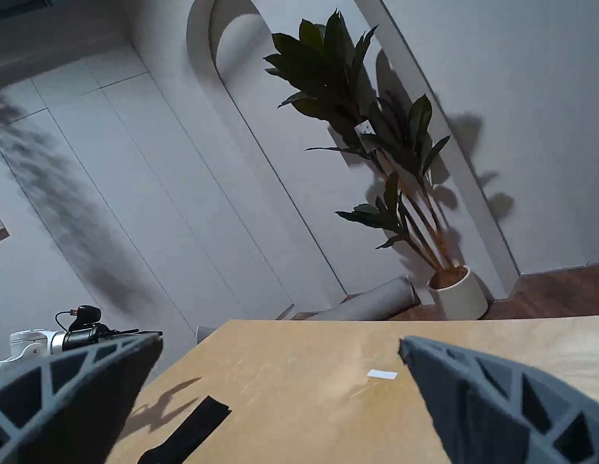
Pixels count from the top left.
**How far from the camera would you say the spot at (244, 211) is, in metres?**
From the lens, the spot at (244, 211) is about 2.84 metres away.

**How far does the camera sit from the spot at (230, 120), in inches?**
Seen from the camera, the spot at (230, 120) lies at a depth of 100 inches.

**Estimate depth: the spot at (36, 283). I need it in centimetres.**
The spot at (36, 283) is at a depth of 201 centimetres.

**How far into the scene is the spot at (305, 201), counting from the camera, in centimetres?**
The camera is separated from the spot at (305, 201) by 264 centimetres.

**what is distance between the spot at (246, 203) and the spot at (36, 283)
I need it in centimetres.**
A straight line from the spot at (246, 203) to the spot at (36, 283) would be 148 centimetres long.

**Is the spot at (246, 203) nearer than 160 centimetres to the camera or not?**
No

